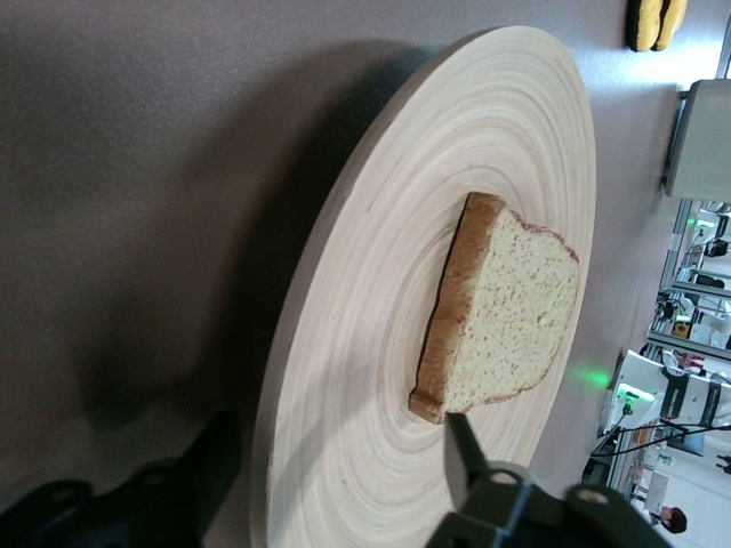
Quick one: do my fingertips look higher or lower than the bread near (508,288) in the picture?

Lower

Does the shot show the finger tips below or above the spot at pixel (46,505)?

Above

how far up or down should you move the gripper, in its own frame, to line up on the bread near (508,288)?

Up 2.0 inches

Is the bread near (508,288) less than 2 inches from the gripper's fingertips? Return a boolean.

False

